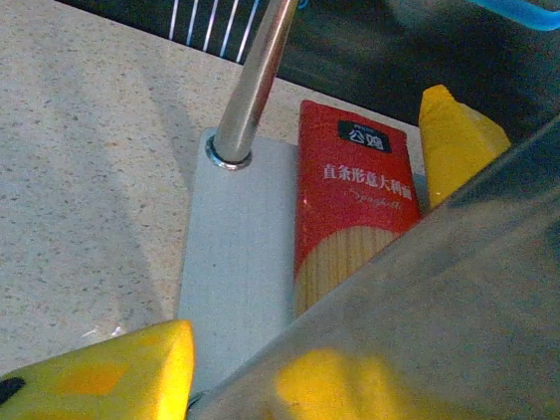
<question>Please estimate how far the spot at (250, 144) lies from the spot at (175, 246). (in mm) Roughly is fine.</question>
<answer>93 millimetres</answer>
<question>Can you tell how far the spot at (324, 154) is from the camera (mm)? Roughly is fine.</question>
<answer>245 millimetres</answer>
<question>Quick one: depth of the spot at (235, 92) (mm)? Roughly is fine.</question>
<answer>206 millimetres</answer>
